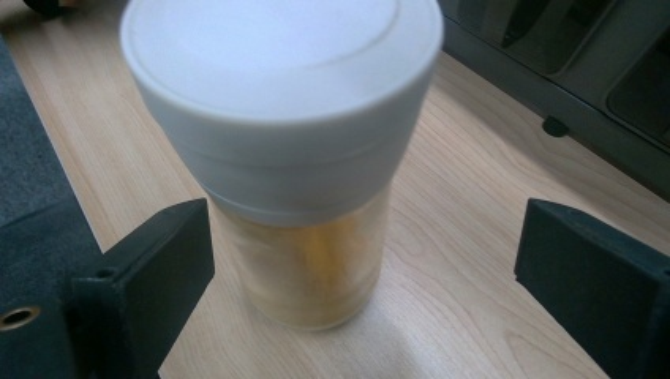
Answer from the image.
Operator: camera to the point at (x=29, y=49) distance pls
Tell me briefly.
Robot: About 25.2 centimetres.
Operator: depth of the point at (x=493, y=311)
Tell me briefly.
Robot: 15.1 centimetres, roughly.
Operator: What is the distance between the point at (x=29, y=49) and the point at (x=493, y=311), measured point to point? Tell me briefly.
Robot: About 34.9 centimetres apart.
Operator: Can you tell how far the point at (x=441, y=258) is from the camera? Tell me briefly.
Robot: The depth is 16.5 centimetres.
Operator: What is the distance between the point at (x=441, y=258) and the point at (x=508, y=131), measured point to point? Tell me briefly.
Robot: It's about 9.8 centimetres.
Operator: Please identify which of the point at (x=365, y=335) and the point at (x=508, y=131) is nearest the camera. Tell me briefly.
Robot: Looks like the point at (x=365, y=335).
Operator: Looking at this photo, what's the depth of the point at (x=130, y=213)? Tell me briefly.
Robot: Roughly 17.7 centimetres from the viewpoint.
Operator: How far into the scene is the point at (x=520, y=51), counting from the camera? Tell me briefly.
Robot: The depth is 19.6 centimetres.
